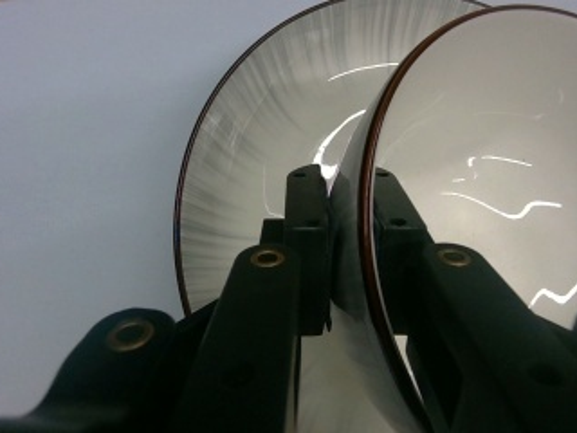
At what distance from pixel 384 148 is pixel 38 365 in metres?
0.135

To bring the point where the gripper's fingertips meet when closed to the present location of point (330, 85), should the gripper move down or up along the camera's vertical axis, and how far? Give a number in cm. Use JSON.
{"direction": "up", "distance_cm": 4.6}

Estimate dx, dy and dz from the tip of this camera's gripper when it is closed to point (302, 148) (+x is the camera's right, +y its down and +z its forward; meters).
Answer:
(-0.006, -0.021, 0.042)

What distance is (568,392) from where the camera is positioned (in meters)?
0.045

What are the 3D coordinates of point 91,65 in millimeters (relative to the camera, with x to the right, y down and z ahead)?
(-77, -59, 157)

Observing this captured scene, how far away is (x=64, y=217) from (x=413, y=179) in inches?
4.98

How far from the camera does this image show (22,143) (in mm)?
145

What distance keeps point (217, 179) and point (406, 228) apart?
0.069 metres

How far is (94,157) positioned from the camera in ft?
0.483

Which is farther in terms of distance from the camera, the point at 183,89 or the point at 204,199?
the point at 183,89

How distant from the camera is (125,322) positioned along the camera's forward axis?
65 mm

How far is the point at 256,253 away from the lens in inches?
3.07

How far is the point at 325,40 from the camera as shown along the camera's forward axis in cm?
14.5

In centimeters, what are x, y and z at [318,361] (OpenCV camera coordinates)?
(0.9, 4.4, 11.7)

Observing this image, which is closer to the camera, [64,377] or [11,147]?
[64,377]

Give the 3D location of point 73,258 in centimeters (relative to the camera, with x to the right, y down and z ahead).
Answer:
(-7.3, 1.4, 13.7)

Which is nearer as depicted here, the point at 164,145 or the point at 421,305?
the point at 421,305

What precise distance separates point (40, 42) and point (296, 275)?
152 mm

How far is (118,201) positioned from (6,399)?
69 millimetres

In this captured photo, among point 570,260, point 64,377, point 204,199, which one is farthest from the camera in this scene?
point 570,260

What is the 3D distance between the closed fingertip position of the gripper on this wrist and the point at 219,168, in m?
0.041

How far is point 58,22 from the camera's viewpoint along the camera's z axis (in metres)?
0.160

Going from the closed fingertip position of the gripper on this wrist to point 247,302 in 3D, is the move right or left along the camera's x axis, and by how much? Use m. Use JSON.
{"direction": "left", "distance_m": 0.018}

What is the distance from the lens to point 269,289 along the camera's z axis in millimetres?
68

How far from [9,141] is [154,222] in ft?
0.193

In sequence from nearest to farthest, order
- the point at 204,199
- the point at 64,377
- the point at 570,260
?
the point at 64,377, the point at 204,199, the point at 570,260

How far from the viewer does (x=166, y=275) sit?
139 mm
